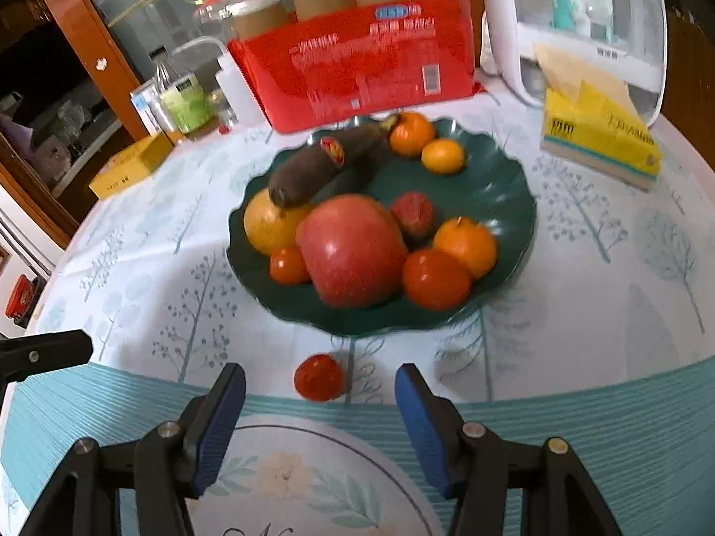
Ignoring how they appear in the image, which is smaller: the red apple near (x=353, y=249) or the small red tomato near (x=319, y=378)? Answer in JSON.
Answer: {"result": "small red tomato"}
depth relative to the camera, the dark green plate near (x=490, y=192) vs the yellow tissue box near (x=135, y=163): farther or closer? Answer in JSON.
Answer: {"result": "closer"}
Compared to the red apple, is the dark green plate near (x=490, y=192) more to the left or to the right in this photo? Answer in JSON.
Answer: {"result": "right"}
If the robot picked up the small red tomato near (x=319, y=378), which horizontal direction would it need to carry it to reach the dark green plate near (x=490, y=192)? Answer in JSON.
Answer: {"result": "right"}
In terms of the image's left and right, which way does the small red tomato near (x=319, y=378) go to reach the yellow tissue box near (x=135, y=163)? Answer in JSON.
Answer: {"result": "left"}
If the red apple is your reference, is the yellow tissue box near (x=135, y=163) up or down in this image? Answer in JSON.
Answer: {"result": "up"}
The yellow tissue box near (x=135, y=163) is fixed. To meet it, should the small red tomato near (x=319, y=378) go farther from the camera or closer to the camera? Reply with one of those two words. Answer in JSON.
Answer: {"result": "farther"}
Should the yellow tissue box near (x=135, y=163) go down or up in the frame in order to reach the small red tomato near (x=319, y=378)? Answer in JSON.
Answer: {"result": "down"}
